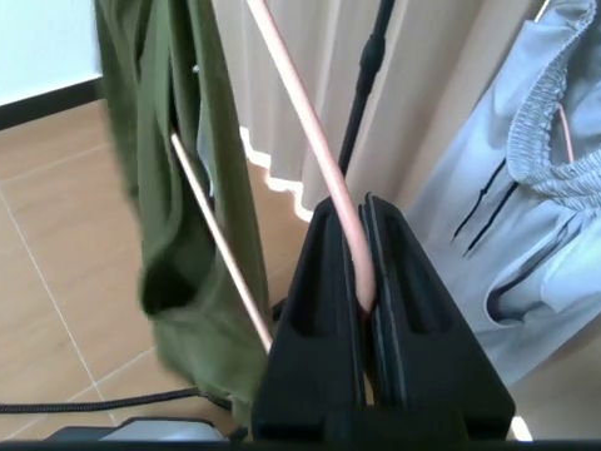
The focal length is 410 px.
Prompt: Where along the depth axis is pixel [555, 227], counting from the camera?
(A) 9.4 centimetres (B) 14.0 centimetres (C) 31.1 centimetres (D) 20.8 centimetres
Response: (C)

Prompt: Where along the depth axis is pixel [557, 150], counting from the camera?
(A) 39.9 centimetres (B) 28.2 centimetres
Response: (A)

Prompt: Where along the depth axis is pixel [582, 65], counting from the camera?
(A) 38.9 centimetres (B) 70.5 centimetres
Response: (A)

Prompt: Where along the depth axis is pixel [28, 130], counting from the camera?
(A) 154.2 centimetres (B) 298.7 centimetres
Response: (A)

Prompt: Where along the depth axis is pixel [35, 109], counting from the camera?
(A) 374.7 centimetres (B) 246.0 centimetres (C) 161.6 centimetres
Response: (C)

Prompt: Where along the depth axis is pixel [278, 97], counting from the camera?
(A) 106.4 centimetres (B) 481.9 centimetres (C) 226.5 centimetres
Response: (A)

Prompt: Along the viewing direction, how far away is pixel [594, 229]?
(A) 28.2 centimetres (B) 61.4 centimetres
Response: (A)

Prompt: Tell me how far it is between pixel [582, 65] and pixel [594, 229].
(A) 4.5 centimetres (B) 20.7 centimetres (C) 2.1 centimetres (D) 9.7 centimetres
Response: (B)

